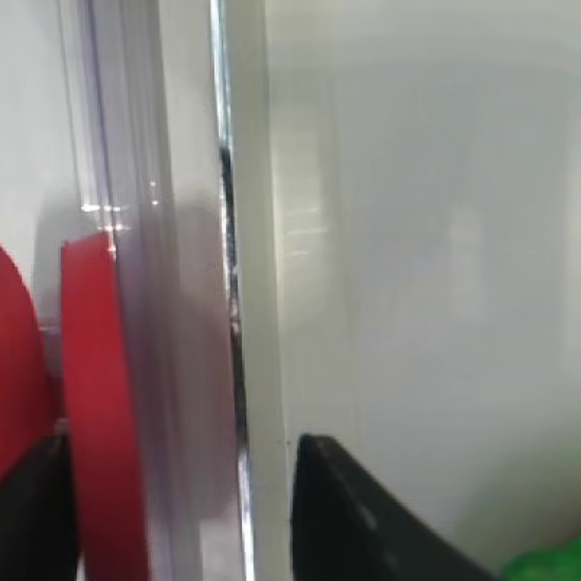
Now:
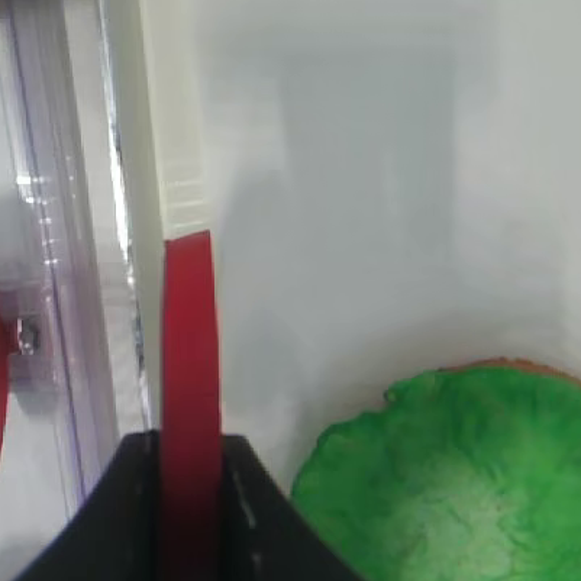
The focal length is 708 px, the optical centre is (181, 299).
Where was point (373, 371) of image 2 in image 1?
[579, 471]
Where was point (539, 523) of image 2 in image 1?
out of view
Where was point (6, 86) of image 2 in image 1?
[70, 51]
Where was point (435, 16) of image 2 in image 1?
out of view
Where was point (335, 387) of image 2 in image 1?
[520, 491]
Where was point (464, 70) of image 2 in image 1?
out of view
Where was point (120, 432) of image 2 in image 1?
[204, 534]
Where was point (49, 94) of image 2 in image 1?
[129, 63]
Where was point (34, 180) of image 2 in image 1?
[101, 181]
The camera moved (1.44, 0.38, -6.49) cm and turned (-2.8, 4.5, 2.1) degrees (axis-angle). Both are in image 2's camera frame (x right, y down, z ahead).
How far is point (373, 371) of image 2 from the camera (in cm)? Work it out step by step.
Match in image 1: (579, 471)
Lens distortion: small
With the camera's turn undone = (579, 471) rotated by (2.8, -4.5, -2.1) degrees = (510, 416)
Parallax in x = 510 − 373 = 137 px
Pixels from centre = 510 − 181 = 329 px
Depth = (focal length × move right − pixels from centre × move ahead) / parallax = (708 × 1.44 − 329 × (-6.49)) / 137 = (1019.52 − (-2135.21)) / 137 = 3154.73 / 137 = 23.0 cm
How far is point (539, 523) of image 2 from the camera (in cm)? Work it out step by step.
Match in image 1: out of view, so can't triangulate
Estimated depth ≈ 22.5 cm
